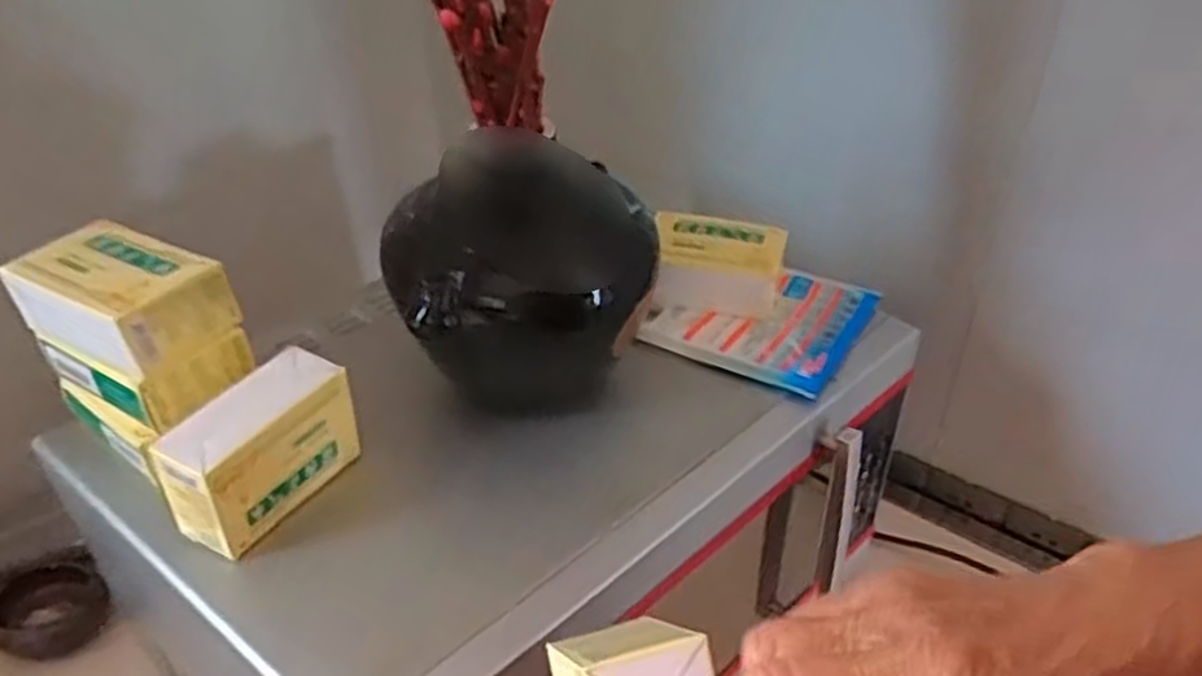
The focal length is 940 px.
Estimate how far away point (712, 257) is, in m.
0.685
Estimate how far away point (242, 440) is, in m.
0.502
